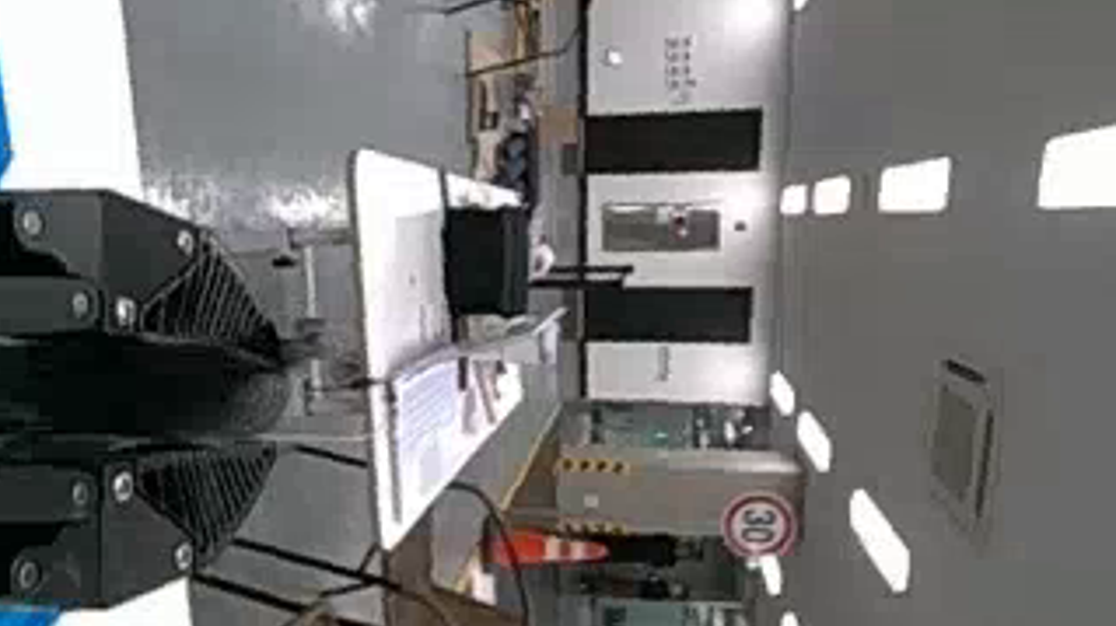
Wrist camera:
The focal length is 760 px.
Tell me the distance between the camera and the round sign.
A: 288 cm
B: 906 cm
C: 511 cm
C: 511 cm
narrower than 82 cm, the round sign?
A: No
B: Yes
B: Yes
